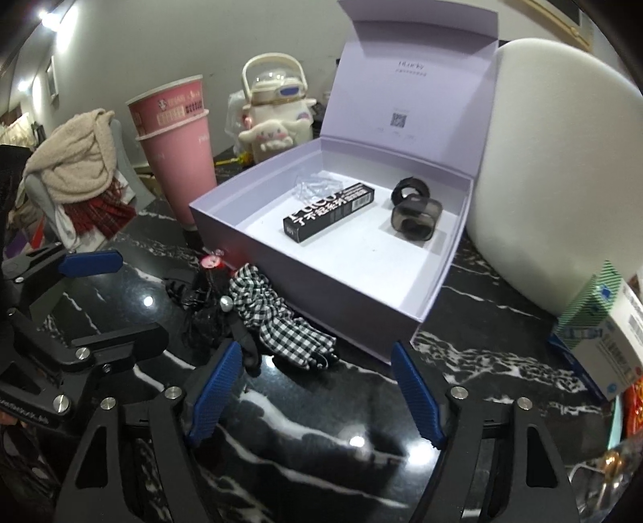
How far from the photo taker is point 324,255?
9.18 inches

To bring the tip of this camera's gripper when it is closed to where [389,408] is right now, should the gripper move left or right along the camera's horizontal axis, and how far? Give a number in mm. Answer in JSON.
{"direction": "right", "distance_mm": 46}

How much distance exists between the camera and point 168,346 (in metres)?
0.173

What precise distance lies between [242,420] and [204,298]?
0.284 ft

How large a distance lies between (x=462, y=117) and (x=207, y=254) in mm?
335

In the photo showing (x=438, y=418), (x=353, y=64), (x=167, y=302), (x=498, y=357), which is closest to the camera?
(x=438, y=418)

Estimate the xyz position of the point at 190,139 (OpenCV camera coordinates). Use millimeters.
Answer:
(-126, -135, 198)

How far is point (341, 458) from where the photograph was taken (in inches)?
4.71

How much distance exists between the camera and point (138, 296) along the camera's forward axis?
210 mm

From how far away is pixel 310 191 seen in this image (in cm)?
31.3

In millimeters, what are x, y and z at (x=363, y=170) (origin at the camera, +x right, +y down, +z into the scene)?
(65, -145, 320)

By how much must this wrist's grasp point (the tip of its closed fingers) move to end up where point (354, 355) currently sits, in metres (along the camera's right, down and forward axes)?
(0.026, 0.021, 0.038)

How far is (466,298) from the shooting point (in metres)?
0.194

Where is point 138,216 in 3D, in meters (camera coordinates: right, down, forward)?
(-0.296, -0.097, 0.324)

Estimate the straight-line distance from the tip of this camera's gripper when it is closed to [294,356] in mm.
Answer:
22

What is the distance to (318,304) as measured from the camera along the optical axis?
169 millimetres

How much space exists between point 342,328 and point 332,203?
143 millimetres

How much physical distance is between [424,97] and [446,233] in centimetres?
17.6

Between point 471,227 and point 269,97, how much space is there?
0.992 feet

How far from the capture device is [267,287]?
0.599 feet

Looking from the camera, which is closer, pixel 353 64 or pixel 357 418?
pixel 357 418

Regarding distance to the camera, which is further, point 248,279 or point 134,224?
point 134,224

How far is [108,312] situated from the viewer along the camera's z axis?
195mm

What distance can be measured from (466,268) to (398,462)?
0.623 ft

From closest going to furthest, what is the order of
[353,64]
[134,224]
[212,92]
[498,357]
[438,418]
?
[438,418]
[498,357]
[353,64]
[134,224]
[212,92]

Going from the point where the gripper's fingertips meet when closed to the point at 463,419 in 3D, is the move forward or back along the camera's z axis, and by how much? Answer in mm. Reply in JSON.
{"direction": "back", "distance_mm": 72}

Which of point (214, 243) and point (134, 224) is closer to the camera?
point (214, 243)
